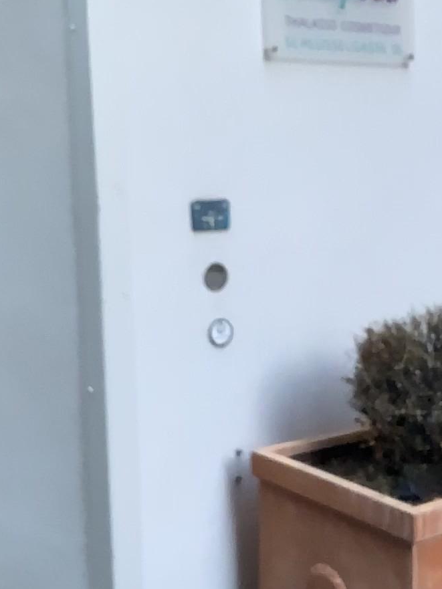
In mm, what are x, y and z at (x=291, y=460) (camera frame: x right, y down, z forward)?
(169, 398, 2623)

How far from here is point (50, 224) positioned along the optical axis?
2.59 m

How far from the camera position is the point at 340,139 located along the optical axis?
285cm

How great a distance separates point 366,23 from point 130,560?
1.51 m

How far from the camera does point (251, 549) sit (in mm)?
2656

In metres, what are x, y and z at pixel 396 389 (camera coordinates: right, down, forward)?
(0.39, 0.21, 2.38)

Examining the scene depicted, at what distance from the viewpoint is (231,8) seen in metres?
2.64

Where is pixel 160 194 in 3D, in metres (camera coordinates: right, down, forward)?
(-0.14, -0.24, 2.54)

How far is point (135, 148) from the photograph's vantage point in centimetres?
250

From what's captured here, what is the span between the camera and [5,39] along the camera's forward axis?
8.75 ft

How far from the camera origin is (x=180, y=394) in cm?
261

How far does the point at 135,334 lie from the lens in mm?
2527

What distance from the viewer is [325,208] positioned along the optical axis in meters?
2.84
